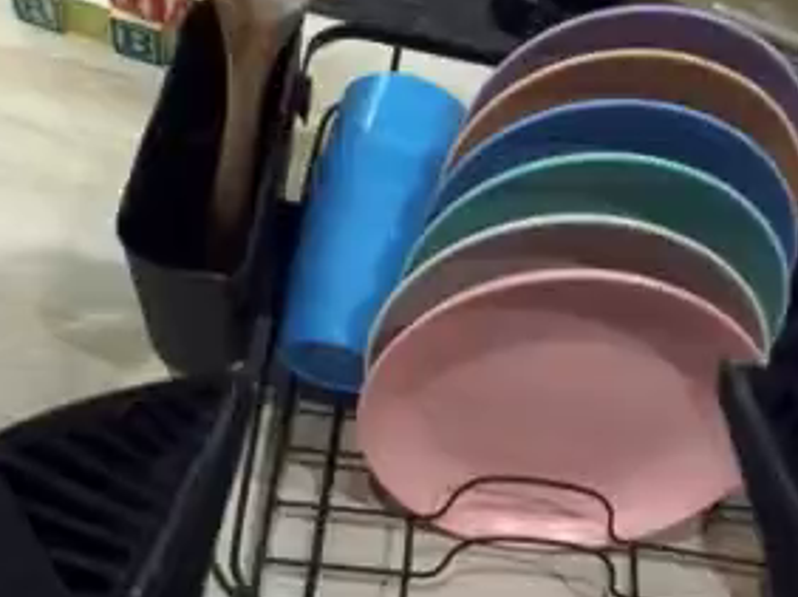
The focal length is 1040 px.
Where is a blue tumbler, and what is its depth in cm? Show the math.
Position in the image: (360, 219)
Edge pixels: (299, 377), (411, 75)
Span in the image = sqrt((411 - 299)^2 + (377 - 75)^2) = 322 px
Actual span ≈ 16.2 cm
Depth = focal length * actual span / span in the image = 1040 * 16.2 / 322 = 52.3 cm
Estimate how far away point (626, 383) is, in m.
0.447
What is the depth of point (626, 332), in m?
0.427
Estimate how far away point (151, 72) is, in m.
0.611
